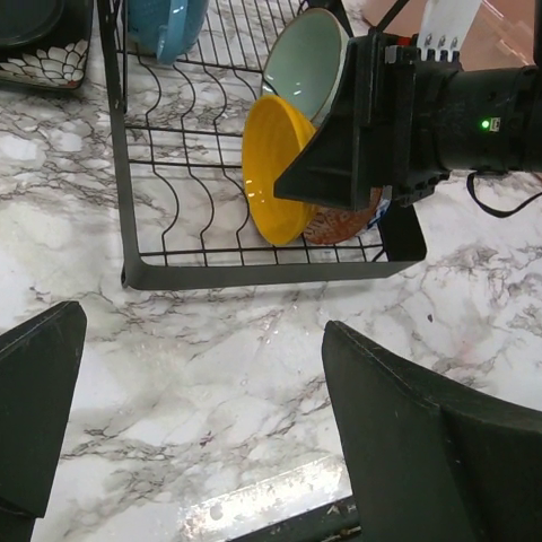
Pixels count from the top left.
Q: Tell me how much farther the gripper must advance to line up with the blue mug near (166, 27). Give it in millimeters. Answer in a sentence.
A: Along where the gripper points, the separation between its tips and the blue mug near (166, 27) is 346 mm.
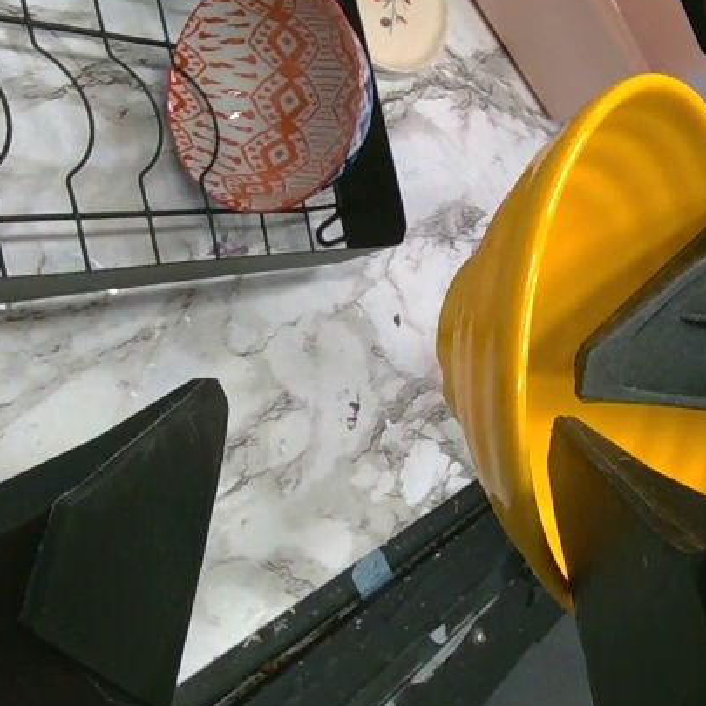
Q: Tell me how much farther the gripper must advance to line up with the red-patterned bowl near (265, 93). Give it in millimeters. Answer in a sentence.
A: Along where the gripper points, the separation between its tips and the red-patterned bowl near (265, 93) is 275 mm.
